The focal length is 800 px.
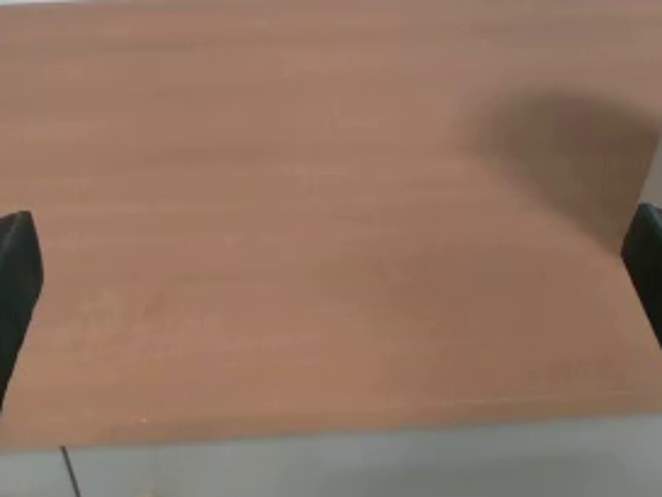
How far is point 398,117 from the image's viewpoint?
2.105ft

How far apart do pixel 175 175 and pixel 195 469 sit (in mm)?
235

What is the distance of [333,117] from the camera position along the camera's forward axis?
64.0cm

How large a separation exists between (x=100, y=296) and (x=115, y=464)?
0.356 feet

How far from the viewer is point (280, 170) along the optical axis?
0.574 metres

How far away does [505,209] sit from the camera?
546 millimetres

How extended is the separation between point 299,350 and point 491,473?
0.431ft

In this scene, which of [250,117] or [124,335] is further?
[250,117]

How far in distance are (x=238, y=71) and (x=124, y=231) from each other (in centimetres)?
24.0

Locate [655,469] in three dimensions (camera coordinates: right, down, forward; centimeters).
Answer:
(19.0, 13.0, 46.5)

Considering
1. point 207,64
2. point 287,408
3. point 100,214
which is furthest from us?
point 207,64

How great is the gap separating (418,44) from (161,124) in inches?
10.52

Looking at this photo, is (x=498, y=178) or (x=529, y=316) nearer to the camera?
(x=529, y=316)

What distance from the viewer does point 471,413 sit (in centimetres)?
40.7

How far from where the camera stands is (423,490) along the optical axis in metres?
0.456

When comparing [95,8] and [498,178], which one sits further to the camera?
[95,8]

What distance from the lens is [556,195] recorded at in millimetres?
560

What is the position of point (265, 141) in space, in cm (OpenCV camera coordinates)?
(-5.1, -8.1, 60.7)

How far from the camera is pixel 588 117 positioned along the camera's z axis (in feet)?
2.127

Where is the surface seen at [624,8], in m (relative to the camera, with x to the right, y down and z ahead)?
(0.301, -0.246, 0.832)

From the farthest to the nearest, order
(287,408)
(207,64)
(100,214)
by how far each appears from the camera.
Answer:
1. (207,64)
2. (100,214)
3. (287,408)

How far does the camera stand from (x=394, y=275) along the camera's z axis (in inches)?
19.21

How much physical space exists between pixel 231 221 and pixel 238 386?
146 mm
